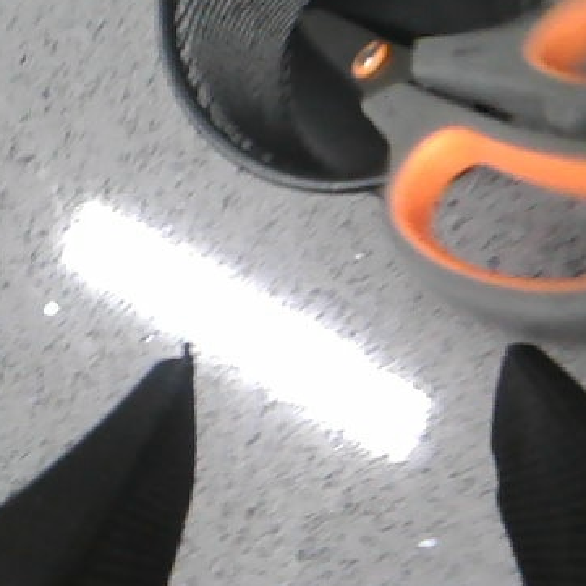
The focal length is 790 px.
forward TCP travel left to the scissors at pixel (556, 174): 6 cm.
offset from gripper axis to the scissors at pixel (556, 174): Right by 4 cm and up by 2 cm.
